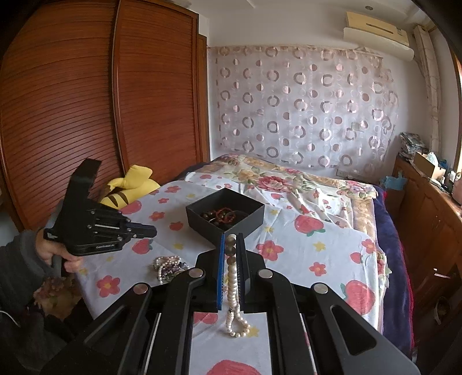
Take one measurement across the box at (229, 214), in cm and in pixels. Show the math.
True size ≈ 15.7 cm
Edge pixels: (195, 231), (258, 201)
Size in the image = sqrt((258 - 195)^2 + (231 - 201)^2) = 70 px
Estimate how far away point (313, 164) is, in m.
1.966
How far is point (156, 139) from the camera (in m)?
1.066
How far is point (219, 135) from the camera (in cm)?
238.8
